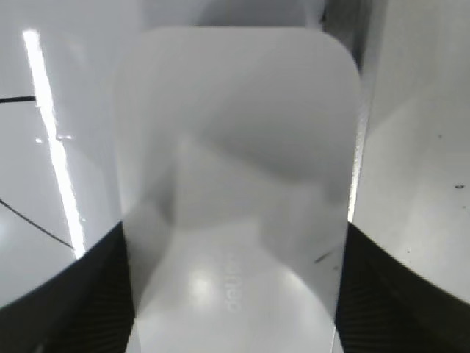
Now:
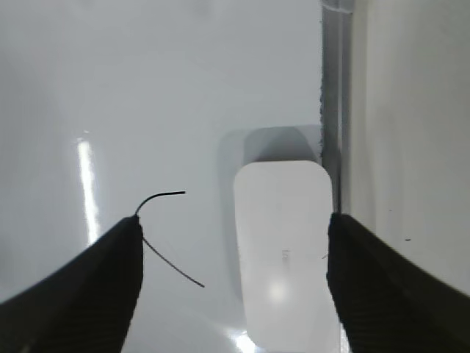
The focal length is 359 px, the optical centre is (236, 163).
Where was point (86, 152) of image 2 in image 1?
out of view
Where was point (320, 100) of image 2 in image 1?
out of view
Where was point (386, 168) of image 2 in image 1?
[459, 45]
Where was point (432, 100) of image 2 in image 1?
out of view
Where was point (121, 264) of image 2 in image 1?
on the gripper
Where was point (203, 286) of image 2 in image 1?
hidden
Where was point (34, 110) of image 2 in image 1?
out of view
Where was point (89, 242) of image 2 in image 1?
out of view
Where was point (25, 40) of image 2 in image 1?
out of view
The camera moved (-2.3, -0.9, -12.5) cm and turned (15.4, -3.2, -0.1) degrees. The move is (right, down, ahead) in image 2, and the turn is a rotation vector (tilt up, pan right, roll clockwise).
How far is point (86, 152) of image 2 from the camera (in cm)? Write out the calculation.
Match in image 1: out of view, so can't triangulate
Depth ≈ 27.4 cm
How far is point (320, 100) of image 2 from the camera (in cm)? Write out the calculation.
Match in image 1: out of view, so can't triangulate
Depth ≈ 23.4 cm
